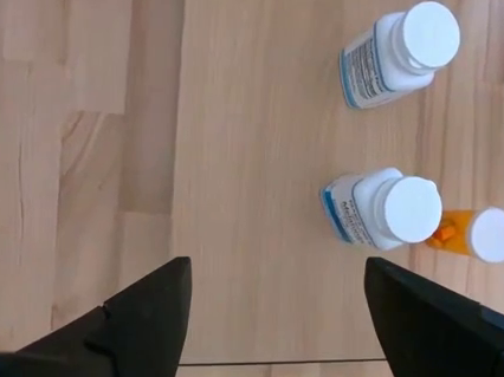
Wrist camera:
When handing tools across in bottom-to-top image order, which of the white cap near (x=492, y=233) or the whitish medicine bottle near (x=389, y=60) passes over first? The white cap
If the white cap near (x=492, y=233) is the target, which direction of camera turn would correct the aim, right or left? Right
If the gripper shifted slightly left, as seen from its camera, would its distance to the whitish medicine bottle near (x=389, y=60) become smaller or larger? Larger
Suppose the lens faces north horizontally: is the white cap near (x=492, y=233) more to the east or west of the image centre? East
